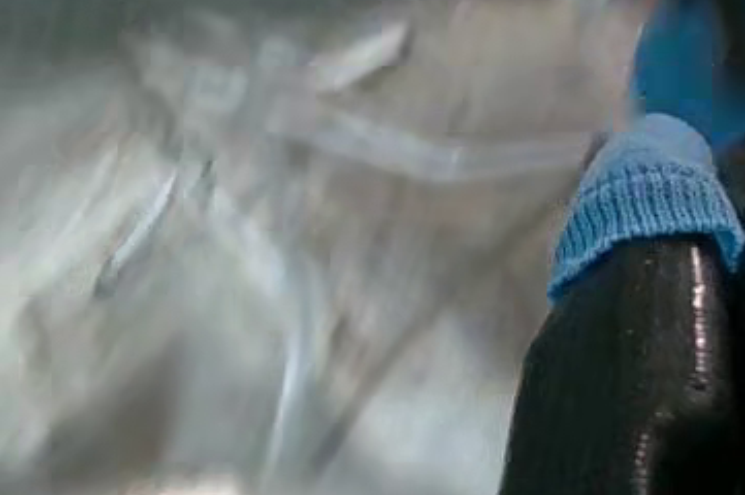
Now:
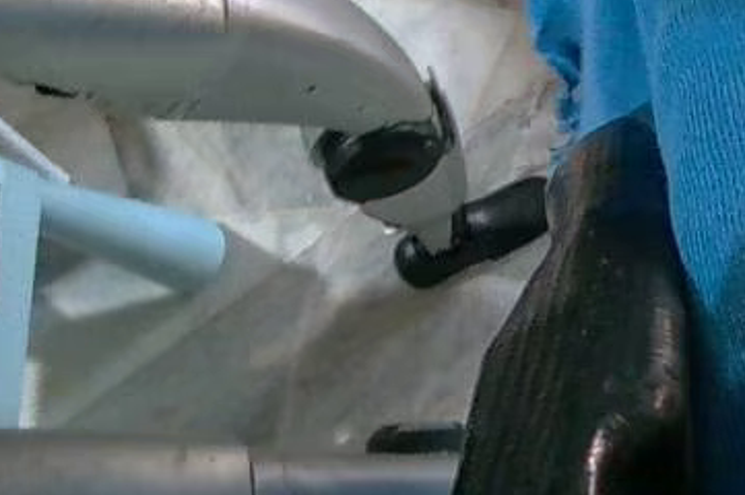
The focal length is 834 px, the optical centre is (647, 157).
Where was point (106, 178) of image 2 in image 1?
out of view
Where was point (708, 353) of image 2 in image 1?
on the gripper
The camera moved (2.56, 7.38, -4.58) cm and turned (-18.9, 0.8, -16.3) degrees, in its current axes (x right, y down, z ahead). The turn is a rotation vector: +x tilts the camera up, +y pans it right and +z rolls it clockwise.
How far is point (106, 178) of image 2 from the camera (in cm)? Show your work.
Same point in image 1: out of view, so can't triangulate
Depth by eye: about 100.5 cm
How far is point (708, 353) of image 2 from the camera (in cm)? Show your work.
Same point in image 1: it moves with the camera, so can't triangulate
Depth by eye: about 6.3 cm
